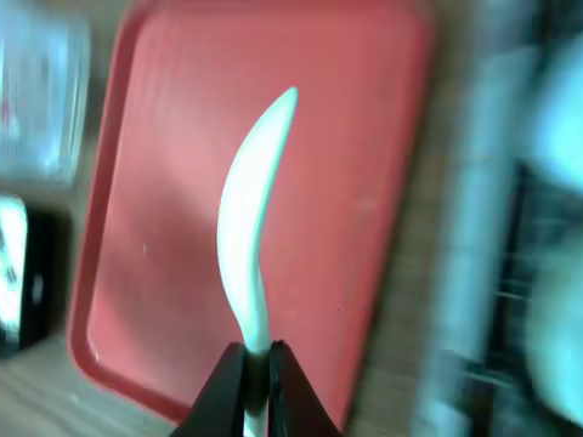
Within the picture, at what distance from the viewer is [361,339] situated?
1.079 ft

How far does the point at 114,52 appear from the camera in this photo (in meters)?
0.401

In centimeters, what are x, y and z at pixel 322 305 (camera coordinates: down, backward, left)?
(7.4, -34.1, -2.6)

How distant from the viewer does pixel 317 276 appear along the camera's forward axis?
1.124ft

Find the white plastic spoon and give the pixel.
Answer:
(254, 208)

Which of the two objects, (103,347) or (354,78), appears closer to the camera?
(354,78)

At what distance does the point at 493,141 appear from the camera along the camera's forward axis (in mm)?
304

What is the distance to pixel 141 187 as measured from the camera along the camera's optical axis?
398mm

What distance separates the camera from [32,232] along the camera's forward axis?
41.8 cm

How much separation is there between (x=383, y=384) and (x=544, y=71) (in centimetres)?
26.0

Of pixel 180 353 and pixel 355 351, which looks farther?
pixel 180 353

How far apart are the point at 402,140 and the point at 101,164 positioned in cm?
30.4

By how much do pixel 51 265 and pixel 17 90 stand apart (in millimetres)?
196

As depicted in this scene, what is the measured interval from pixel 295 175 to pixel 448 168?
12.2 centimetres

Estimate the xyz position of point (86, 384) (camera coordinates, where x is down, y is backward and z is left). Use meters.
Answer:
(0.183, -0.414, 0.225)

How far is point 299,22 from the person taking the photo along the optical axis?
352 mm

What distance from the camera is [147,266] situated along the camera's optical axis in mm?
394

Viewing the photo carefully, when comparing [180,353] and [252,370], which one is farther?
[180,353]
